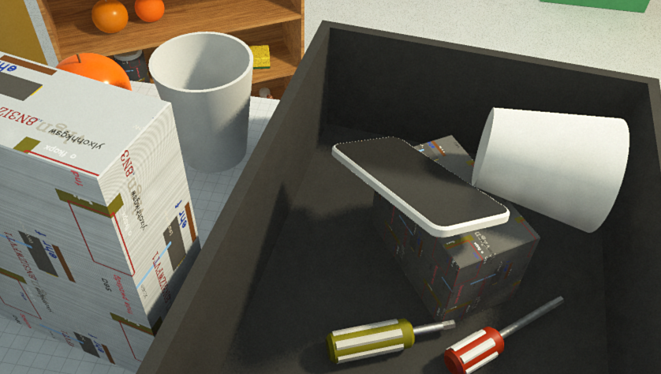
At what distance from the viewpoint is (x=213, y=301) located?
0.394 meters

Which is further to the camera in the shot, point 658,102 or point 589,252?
point 589,252

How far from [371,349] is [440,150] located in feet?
0.561

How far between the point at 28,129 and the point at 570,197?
34.1cm

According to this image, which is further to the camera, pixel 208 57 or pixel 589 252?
pixel 208 57

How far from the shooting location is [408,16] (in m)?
2.206

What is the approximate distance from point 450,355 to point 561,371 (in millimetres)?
89

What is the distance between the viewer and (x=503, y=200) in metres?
0.464

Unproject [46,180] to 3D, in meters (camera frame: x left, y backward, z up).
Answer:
(0.140, -0.299, 0.003)

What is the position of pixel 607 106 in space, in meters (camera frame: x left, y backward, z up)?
(-0.247, -0.541, 0.071)

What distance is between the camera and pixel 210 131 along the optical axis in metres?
0.545

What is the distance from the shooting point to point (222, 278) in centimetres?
40.4

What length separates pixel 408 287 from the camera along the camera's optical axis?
1.658 ft

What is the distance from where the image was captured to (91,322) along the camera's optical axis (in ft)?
1.350

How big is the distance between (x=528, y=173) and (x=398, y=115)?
208 mm

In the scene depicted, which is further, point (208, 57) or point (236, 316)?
point (208, 57)

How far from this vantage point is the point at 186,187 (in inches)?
14.44

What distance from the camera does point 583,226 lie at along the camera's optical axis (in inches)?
17.29

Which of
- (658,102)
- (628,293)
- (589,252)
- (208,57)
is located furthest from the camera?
(208,57)

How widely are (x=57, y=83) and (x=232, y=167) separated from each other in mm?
278

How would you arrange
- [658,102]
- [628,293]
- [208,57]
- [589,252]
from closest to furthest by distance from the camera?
1. [628,293]
2. [658,102]
3. [589,252]
4. [208,57]

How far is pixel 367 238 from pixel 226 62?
0.215 meters

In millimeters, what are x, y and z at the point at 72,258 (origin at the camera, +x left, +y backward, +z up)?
(149, -351, -41)
